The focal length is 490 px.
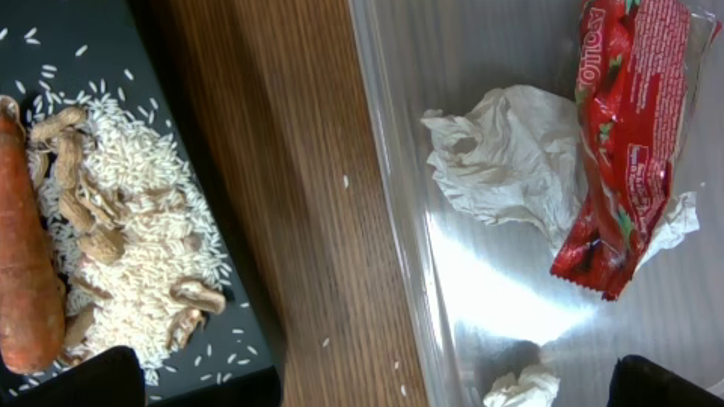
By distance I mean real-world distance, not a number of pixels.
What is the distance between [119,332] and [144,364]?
2.4cm

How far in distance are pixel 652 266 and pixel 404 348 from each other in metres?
0.137

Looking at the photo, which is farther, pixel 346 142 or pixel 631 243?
pixel 346 142

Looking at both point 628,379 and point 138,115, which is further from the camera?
point 138,115

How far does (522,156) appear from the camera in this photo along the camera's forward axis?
0.665 ft

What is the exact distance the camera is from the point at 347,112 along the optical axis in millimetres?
245

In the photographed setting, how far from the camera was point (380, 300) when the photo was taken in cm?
26.3

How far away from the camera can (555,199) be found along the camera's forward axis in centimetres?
20.6

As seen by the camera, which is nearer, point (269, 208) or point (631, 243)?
point (631, 243)

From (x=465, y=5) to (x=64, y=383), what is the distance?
0.219 metres

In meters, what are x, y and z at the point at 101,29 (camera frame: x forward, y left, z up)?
(0.241, 0.127, 0.085)

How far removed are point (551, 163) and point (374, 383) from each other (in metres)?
0.154

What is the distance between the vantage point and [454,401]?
269mm

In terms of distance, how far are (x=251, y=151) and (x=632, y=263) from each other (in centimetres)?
18.0

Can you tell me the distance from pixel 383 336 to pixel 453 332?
0.038 metres

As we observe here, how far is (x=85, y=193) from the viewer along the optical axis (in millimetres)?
248

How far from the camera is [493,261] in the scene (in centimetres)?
25.3

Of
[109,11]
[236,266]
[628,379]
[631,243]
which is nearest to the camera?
[628,379]

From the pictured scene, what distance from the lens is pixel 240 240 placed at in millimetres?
261

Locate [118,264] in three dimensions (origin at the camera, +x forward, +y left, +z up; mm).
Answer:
(253, 124, -31)

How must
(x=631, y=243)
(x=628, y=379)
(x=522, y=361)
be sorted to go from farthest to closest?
1. (x=522, y=361)
2. (x=631, y=243)
3. (x=628, y=379)

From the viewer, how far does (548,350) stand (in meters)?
0.260

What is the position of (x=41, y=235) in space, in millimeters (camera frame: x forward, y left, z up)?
(253, 163, -16)
